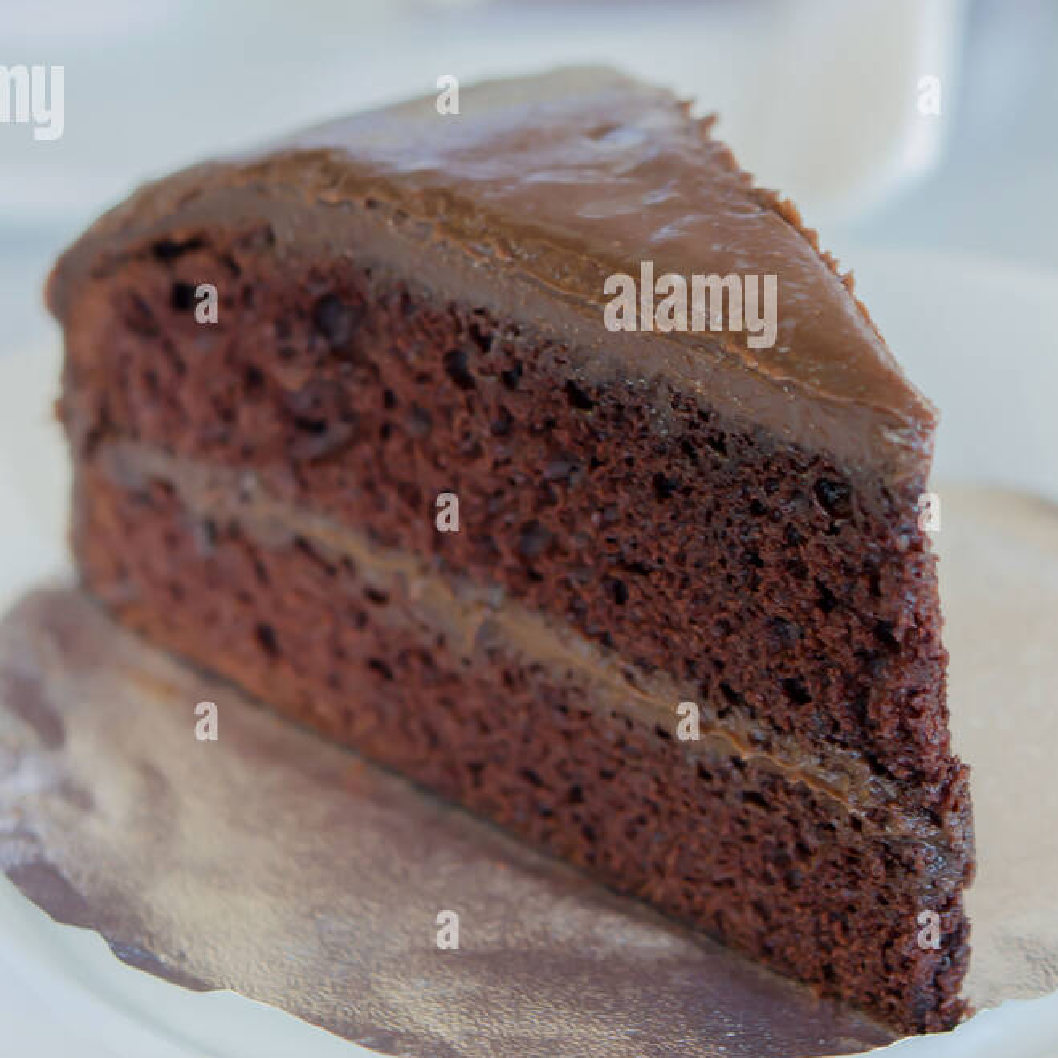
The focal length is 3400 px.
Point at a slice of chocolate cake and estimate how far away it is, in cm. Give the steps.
Location: (546, 506)
Opposite edges: (158, 185), (967, 867)
Size in pixels = sqrt((967 - 158)**2 + (867 - 185)**2) = 1058 px
Physical size ~ 10.1 cm
Distance from the camera = focal length * physical size / size in pixels = 3400 * 10.1 / 1058 = 32.5 cm
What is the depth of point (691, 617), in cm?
31.6
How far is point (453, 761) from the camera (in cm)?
34.0
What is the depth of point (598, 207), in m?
0.317
